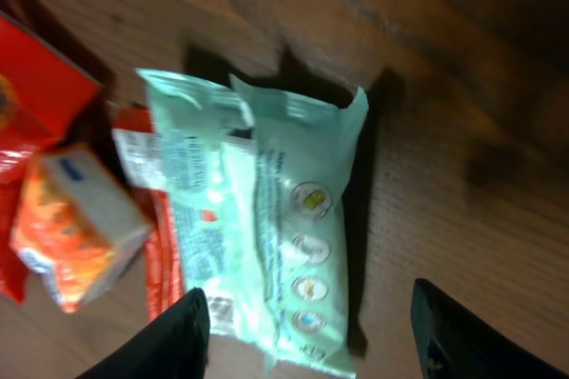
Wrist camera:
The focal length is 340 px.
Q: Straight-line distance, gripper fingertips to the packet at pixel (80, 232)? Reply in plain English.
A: 10.0 cm, roughly.
